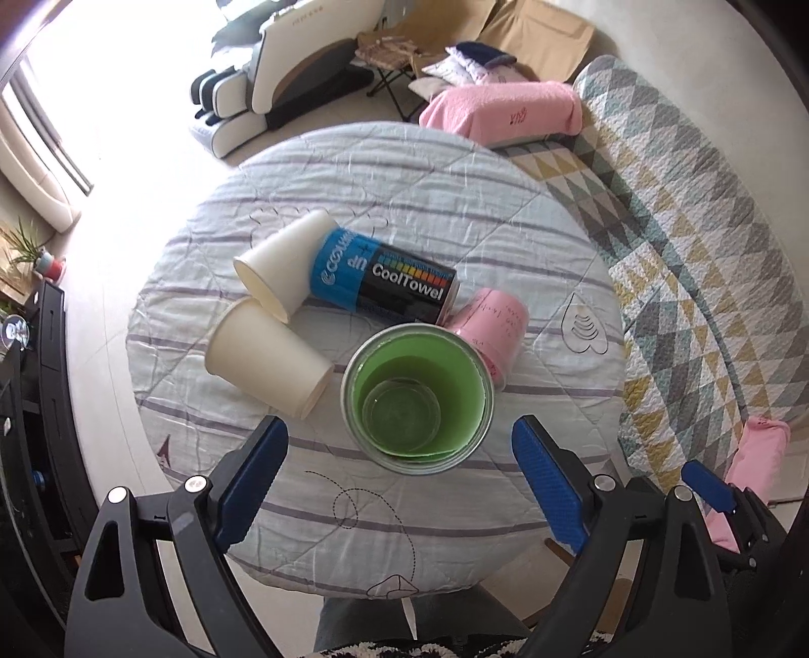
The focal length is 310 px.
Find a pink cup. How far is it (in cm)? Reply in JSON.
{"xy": [488, 329], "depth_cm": 21.6}
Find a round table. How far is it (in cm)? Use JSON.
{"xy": [506, 213], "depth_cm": 32.7}
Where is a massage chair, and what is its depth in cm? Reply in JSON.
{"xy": [283, 86], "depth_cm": 113.6}
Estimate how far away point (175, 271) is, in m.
0.286
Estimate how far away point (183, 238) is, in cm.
30.1
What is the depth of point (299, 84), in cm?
119.9
